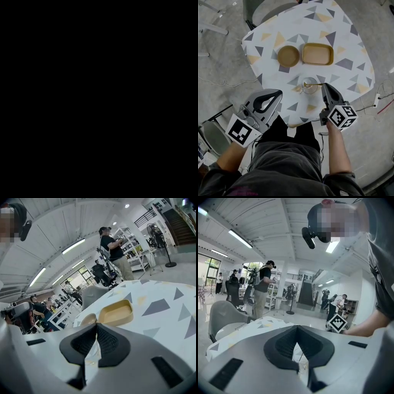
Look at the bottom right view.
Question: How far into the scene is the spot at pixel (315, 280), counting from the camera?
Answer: 368.7 cm.

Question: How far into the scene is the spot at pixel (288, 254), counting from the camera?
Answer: 246.3 cm.

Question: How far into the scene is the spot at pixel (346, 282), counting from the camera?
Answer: 271.4 cm.

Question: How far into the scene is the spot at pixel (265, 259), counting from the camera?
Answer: 288.0 cm.

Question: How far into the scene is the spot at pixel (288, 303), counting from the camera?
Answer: 324.1 cm.

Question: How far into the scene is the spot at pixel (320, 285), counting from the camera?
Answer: 387.4 cm.

